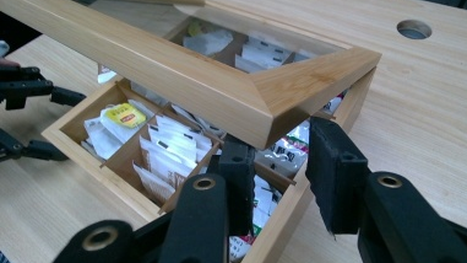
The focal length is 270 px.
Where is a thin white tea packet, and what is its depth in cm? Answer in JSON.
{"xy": [106, 141], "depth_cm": 24.9}
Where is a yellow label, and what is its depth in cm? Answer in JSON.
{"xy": [123, 114], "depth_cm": 26.2}
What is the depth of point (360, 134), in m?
0.302
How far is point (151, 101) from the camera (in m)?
0.260
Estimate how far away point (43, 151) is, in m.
0.282
